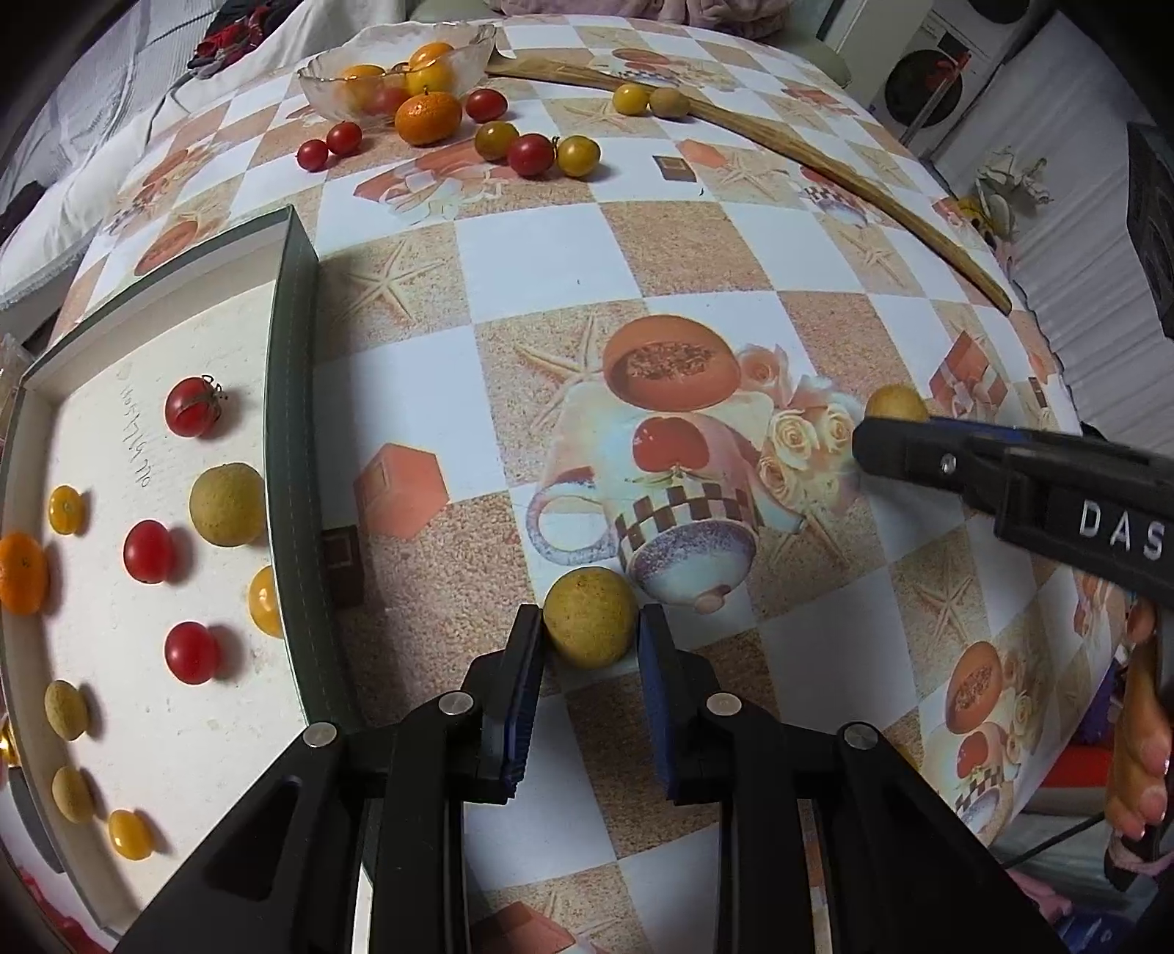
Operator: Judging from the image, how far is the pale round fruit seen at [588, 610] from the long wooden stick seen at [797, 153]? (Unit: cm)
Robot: 31.3
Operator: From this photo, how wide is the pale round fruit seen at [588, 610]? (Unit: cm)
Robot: 2.3
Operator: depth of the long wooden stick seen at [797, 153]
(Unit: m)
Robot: 0.213
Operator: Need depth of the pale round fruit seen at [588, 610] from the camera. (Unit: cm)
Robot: 10.6
